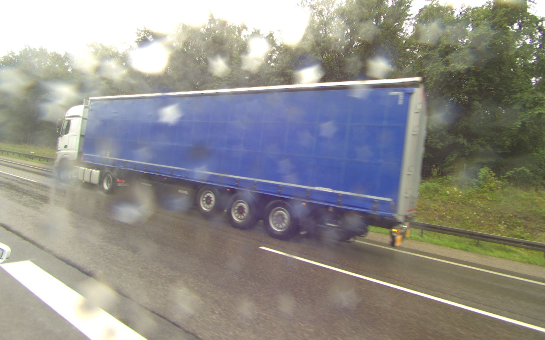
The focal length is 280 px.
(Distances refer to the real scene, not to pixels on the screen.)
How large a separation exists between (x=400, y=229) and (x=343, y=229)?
1.23m

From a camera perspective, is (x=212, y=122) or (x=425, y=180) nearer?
(x=425, y=180)

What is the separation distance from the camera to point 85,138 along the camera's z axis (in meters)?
12.8

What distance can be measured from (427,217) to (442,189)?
34.6 ft

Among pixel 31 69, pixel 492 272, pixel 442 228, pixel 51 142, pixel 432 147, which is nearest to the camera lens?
pixel 432 147

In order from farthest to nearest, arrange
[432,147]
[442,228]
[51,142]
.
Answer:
[51,142] → [442,228] → [432,147]

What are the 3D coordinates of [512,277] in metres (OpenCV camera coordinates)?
(5.74, 2.31, 6.73)

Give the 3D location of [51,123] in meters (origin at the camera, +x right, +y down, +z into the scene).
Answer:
(-39.21, -9.10, 49.37)

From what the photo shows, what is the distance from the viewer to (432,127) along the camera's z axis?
558cm

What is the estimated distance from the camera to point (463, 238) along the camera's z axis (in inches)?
469

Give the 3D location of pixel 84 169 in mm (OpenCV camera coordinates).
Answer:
(-8591, -339, 12702)

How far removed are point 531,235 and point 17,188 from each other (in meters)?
19.7

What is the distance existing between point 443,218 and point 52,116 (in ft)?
202

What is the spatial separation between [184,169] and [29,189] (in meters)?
6.09

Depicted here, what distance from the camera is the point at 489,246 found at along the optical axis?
1146 cm

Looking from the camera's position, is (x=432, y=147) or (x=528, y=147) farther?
(x=528, y=147)

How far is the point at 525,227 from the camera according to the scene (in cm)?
1191

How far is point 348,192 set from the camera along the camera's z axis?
6.38m

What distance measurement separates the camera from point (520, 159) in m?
17.5

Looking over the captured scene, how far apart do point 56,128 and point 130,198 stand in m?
49.9

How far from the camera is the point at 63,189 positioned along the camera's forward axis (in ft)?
37.0

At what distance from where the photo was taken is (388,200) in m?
5.88

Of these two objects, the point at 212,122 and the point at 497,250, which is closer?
the point at 212,122
